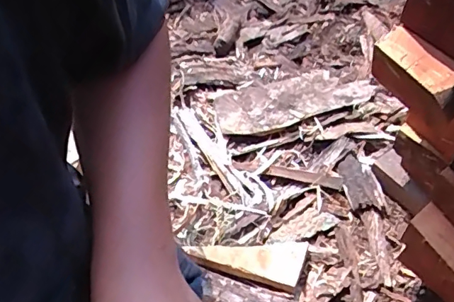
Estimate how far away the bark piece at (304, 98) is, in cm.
111.3
